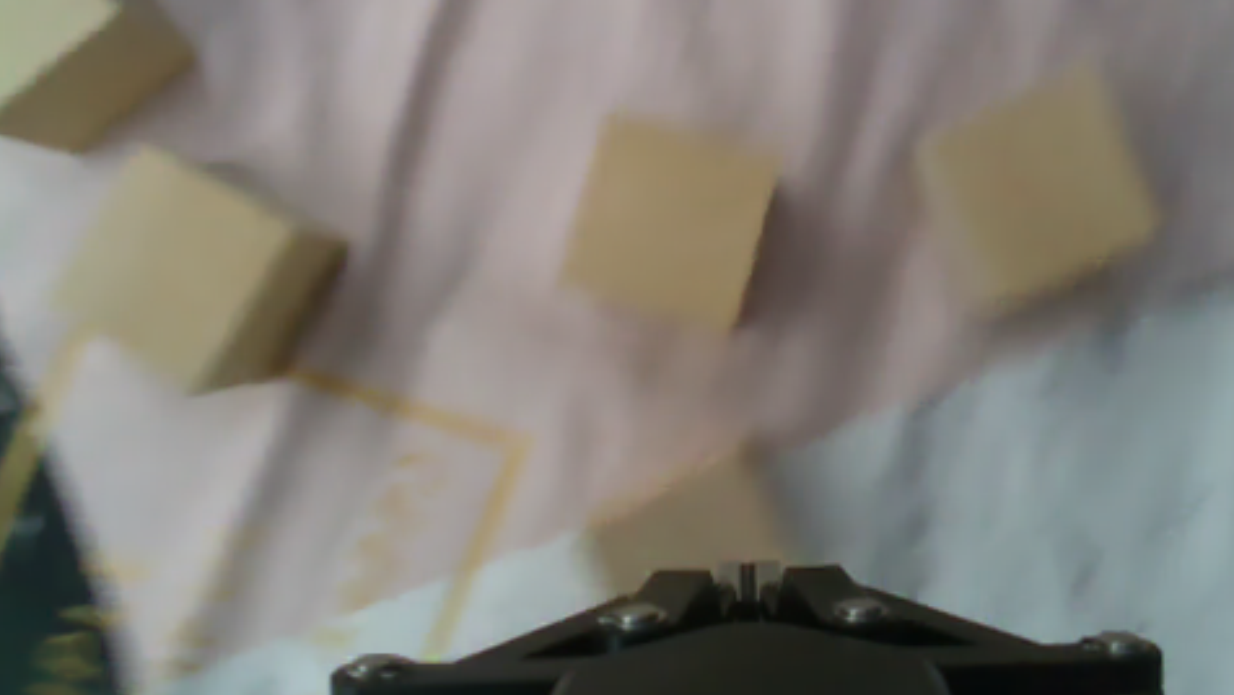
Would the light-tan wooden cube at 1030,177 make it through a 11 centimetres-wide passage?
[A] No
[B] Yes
[B] Yes

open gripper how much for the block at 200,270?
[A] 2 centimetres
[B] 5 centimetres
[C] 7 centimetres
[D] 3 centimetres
[C] 7 centimetres

